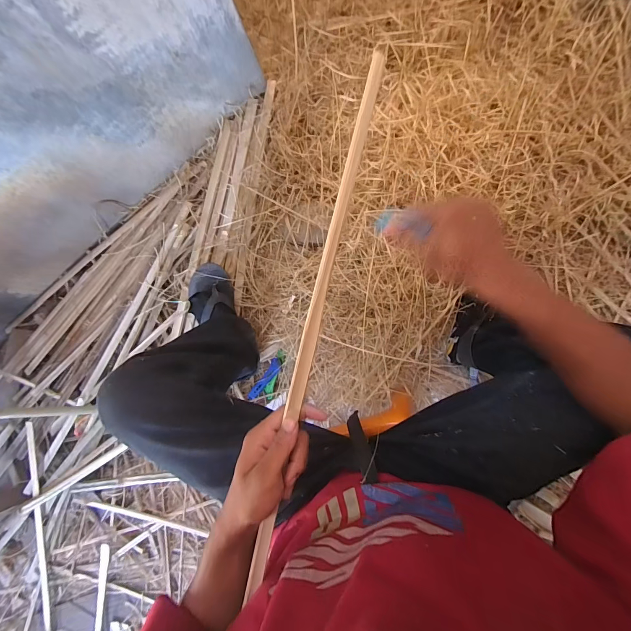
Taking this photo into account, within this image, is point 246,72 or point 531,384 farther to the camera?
point 246,72

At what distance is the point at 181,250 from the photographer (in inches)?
35.84

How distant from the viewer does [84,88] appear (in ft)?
2.036

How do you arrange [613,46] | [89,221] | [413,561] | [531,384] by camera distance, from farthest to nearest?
[89,221] > [613,46] > [531,384] > [413,561]

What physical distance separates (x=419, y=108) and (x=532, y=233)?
0.371m

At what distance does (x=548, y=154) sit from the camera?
2.218 feet

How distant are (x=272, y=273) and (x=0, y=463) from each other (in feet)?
3.090

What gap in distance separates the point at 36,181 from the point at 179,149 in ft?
1.062

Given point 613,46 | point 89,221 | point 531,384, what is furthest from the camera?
point 89,221

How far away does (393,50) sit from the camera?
72.6 cm

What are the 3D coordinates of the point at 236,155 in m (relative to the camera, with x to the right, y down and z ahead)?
(-0.208, -0.423, 0.885)

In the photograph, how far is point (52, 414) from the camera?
0.906m

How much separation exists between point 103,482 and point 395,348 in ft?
2.857

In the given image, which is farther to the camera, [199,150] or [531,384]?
[199,150]

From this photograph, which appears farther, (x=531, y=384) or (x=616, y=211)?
(x=616, y=211)

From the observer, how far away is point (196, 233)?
891 mm

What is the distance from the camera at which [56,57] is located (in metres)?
0.557

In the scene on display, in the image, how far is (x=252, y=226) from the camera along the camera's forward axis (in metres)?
0.872

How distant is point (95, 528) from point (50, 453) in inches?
9.80

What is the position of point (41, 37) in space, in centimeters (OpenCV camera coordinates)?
(-43.1, -43.7, 52.6)

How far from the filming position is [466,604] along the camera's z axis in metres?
0.223

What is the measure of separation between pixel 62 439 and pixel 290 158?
38.15 inches

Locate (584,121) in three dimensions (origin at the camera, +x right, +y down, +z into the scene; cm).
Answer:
(55.1, -39.8, 68.4)
